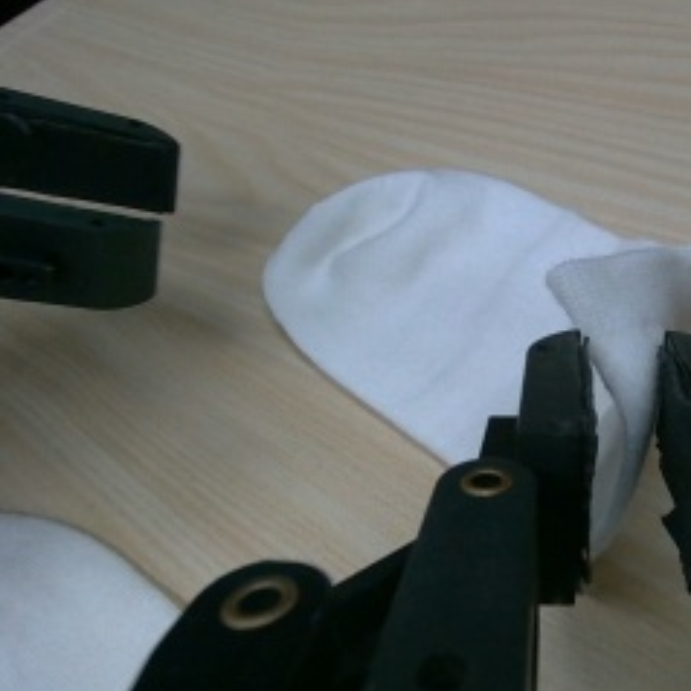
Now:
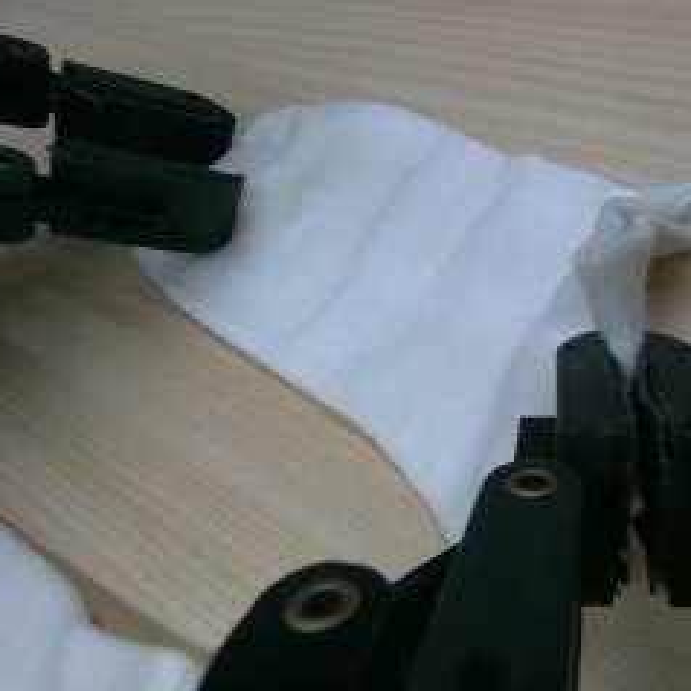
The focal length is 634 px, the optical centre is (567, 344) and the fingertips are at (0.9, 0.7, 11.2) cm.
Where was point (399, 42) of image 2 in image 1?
[490, 120]
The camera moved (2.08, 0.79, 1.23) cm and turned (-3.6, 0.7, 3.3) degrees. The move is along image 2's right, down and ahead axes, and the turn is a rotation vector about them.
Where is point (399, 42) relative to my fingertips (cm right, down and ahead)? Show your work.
Match in image 1: (490, 120)
Lens distortion: small
With the camera's turn undone = (490, 120) rotated by (3.6, -0.7, -3.3) degrees = (466, 79)
Parallax in x = 466 - 399 = 67 px
Pixels from centre = 466 - 567 = -101 px
Depth = (focal length * move right - pixels from centre * move ahead) / parallax = (634 * 2.08 - (-101) * 1.23) / 67 = (1318.72 - (-124.23)) / 67 = 1442.95 / 67 = 21.5 cm
Right of the camera: about -5.8 cm
Down from the camera: about -10.4 cm
Offset = (right, down, depth) - fingertips = (-5.8, -10.4, 21.5) - (0.9, 0.7, 11.2) = (-6.7, -11.1, 10.3) cm
Would the fingertips close on that exact spot? no
